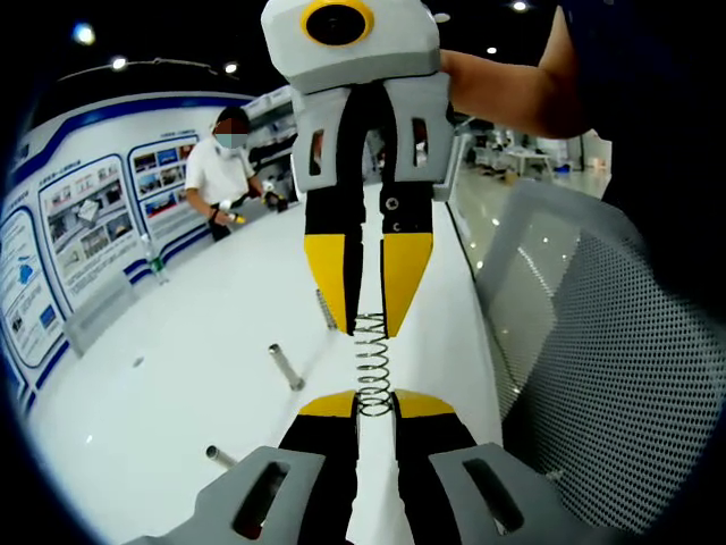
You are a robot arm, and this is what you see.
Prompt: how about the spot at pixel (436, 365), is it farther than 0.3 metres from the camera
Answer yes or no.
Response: No.

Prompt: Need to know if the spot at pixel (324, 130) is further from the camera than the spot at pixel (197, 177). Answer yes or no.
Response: No.

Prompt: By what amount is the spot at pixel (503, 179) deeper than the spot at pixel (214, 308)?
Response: Roughly 3.451 metres.

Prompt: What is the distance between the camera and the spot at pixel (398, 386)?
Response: Roughly 0.208 metres.

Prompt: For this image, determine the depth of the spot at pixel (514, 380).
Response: Roughly 0.191 metres.

